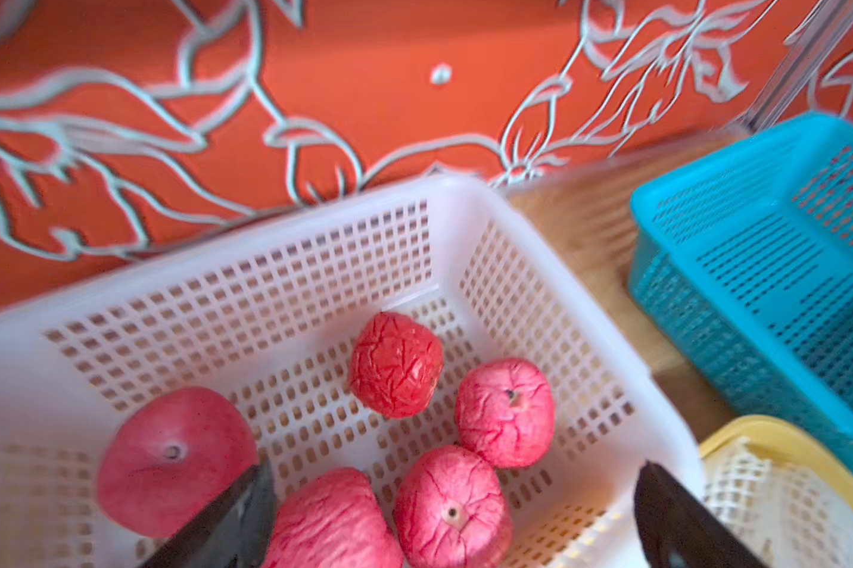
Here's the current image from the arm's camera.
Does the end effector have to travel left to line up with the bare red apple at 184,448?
yep
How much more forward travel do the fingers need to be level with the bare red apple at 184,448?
9.1 cm
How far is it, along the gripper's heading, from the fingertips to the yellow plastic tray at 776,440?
12.9 cm
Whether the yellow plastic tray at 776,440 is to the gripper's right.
yep
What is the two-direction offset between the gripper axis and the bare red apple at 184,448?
left by 15.1 cm, then down by 10.2 cm
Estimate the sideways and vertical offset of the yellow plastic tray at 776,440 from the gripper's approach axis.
right by 22.0 cm, then down by 14.2 cm
